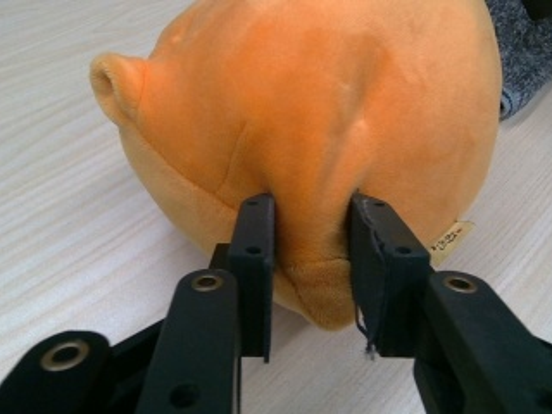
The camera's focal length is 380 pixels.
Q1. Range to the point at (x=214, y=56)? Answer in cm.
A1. About 11.2 cm from the camera.

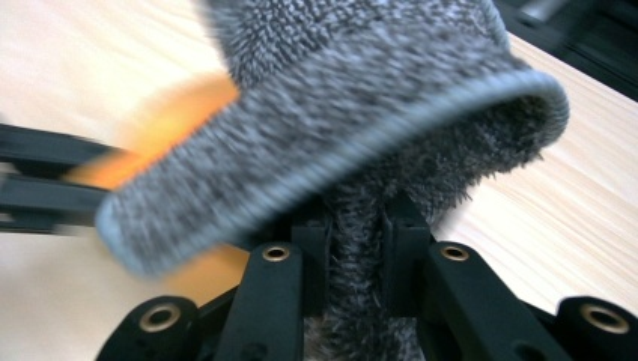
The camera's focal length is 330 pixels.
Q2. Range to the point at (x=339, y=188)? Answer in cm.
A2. About 8.4 cm from the camera.

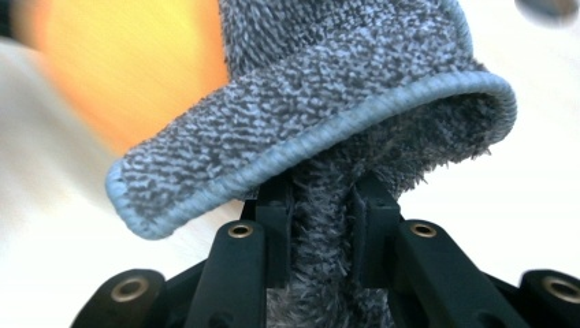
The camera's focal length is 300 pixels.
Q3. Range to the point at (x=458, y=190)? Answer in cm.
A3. About 18.6 cm from the camera.

